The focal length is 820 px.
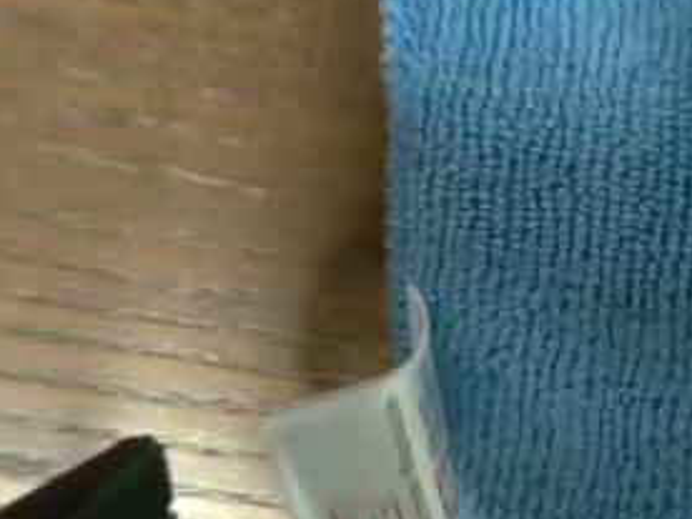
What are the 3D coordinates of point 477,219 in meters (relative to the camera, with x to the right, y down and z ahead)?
(0.020, -0.006, 0.122)

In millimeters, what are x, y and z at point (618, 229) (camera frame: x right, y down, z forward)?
(42, -4, 119)

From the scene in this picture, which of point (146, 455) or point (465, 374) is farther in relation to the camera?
point (465, 374)

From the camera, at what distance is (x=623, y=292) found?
0.393 feet

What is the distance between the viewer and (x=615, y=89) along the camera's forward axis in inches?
4.66

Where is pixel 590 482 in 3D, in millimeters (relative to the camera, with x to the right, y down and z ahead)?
(37, 34, 121)

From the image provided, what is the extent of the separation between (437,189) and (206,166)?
0.122 feet

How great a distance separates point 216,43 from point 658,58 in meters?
0.069

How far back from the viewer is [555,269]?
0.121 metres

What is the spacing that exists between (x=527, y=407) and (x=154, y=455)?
0.178ft

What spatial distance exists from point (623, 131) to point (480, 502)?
60 mm

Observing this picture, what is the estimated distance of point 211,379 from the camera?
0.444 ft

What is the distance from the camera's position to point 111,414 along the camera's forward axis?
0.137 m

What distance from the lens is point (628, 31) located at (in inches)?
4.63

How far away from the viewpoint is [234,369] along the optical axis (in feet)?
0.442

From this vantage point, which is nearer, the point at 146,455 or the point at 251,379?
the point at 146,455

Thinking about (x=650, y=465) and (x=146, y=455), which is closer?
(x=146, y=455)

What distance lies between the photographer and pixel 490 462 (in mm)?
123

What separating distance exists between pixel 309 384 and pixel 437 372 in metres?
0.022

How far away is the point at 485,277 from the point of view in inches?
4.80

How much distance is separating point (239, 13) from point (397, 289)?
5.1 cm
